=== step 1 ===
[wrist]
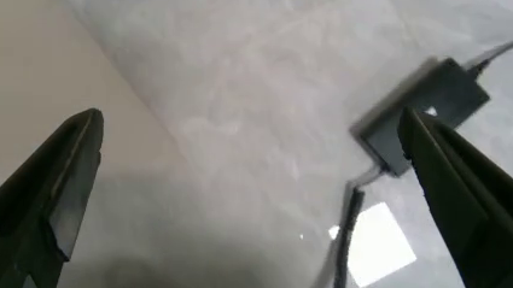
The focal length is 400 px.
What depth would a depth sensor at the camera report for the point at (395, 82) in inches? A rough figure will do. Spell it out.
Twenty-nine inches.
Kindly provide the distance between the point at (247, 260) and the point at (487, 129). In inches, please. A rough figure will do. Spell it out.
Nineteen inches.
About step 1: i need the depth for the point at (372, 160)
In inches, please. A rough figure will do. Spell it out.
Twenty-eight inches.
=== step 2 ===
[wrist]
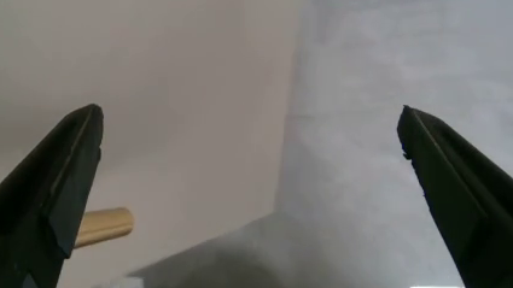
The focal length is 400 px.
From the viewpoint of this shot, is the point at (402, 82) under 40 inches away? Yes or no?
Yes.
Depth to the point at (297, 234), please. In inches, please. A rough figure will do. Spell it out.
Twenty-seven inches.
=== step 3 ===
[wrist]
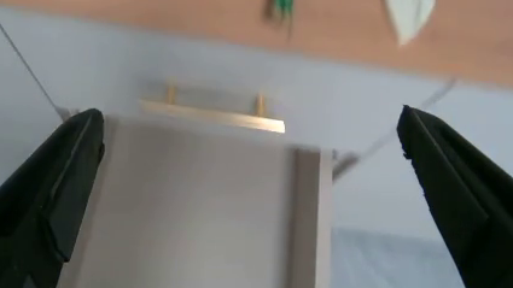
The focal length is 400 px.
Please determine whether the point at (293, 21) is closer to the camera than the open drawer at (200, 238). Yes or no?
Yes.
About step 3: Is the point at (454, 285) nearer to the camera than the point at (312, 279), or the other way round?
The point at (312, 279).
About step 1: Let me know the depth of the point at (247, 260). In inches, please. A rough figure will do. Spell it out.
Twenty-eight inches.
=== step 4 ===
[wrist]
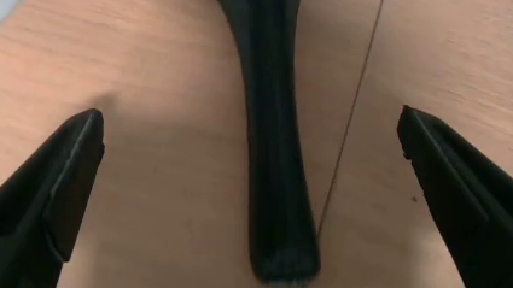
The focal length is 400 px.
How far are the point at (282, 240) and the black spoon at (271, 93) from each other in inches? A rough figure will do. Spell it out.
Two inches.
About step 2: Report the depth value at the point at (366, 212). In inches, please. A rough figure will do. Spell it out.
Twenty-seven inches.
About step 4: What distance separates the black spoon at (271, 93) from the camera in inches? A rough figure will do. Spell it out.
Six inches.
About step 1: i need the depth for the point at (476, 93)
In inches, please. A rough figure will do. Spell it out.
Twenty-six inches.
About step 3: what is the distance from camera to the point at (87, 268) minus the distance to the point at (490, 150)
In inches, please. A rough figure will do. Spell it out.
Seven inches.
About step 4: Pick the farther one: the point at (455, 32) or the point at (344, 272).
The point at (455, 32).
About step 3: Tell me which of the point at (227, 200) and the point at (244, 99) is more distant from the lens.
The point at (227, 200).
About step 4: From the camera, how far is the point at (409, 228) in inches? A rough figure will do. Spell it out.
Six inches.
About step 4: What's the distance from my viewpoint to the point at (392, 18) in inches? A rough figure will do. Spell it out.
Six inches.
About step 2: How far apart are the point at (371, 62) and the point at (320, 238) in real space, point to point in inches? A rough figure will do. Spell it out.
Thirteen inches.
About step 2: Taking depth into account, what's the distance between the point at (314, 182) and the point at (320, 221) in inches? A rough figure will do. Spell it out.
Three inches.
